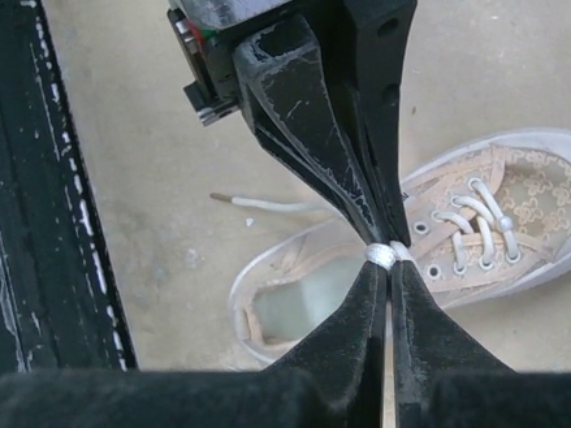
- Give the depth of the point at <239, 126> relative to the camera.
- 0.402 meters.
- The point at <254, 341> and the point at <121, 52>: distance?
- Around 0.249 meters.
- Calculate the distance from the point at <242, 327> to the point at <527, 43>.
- They're about 0.267 meters apart.
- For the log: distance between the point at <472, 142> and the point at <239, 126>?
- Close to 0.162 meters.
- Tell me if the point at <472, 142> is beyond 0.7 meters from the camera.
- No.
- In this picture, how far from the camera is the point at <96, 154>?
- Its depth is about 0.421 meters.
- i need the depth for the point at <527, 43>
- Depth: 0.367 meters.
